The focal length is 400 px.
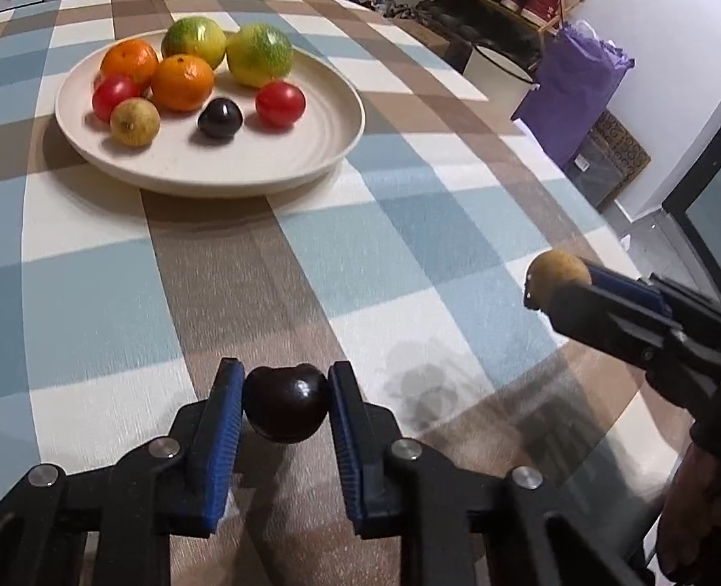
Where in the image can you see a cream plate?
(323, 152)

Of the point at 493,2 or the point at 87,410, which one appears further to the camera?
the point at 493,2

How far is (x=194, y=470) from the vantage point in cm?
7.5

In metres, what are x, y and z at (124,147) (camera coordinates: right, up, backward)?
(-0.134, 0.084, -0.193)

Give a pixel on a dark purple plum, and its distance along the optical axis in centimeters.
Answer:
(285, 402), 11.8 centimeters

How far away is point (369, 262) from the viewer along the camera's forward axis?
0.698 ft

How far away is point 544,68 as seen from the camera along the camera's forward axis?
1.198 metres

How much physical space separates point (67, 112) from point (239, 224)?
132 mm

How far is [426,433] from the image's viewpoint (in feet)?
0.555

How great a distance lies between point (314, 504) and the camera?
5.38 inches

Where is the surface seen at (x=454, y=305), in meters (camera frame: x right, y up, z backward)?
(0.052, -0.007, -0.217)

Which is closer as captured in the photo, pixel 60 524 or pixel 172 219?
pixel 60 524

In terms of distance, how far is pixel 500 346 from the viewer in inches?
8.36

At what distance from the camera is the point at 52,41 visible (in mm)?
241

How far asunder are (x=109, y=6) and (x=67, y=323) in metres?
0.418

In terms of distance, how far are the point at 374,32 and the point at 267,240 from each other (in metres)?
0.406

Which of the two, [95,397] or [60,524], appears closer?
[60,524]

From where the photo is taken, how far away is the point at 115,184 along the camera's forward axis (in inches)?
7.14

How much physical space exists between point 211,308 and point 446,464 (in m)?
0.122

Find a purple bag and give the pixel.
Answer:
(575,80)
